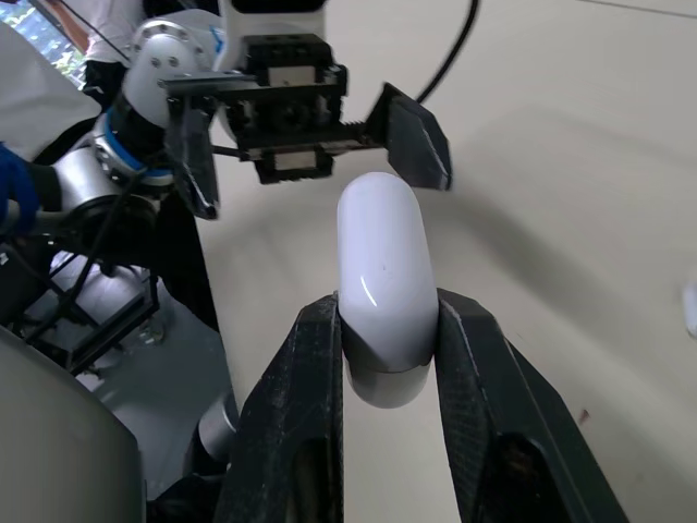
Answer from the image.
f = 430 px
Of the pair the spot at <263, 290> and the spot at <479, 282>, the one farther out is the spot at <263, 290>.
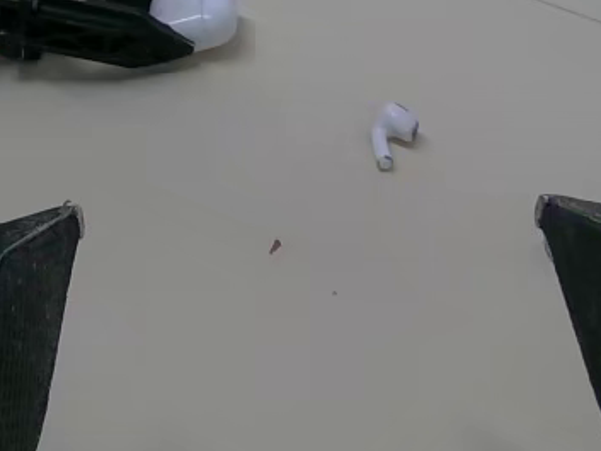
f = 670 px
Of the pair the spot at <440, 2> and the spot at <94, 94>, the one farther out is the spot at <440, 2>.
